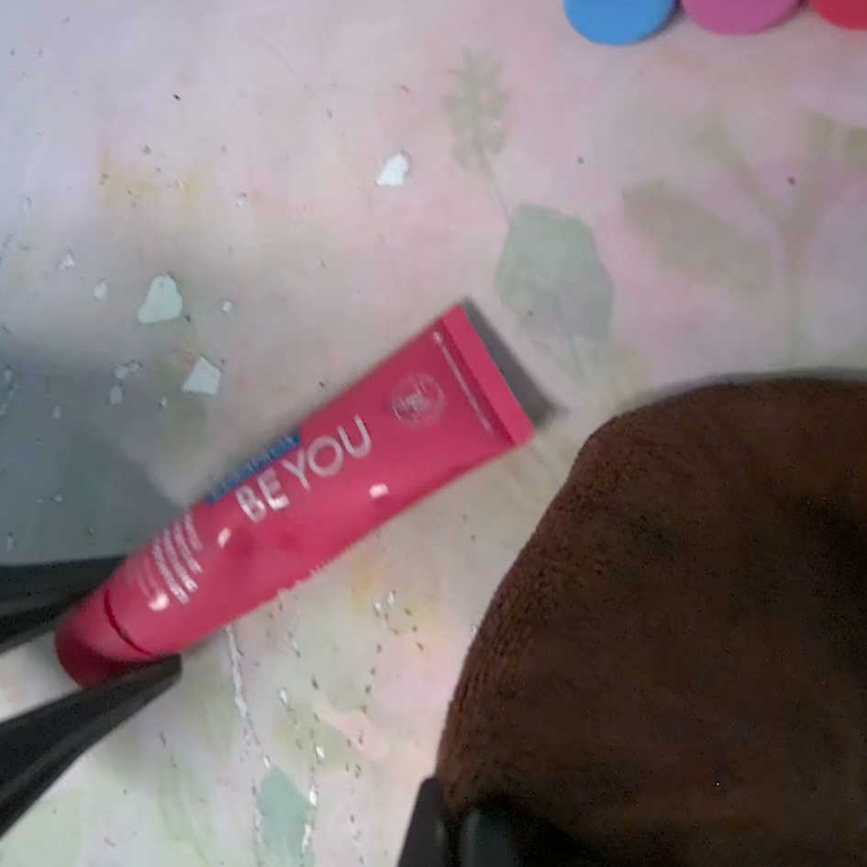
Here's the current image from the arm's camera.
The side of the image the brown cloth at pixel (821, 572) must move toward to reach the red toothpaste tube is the left.
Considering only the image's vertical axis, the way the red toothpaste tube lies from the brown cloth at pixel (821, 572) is up.
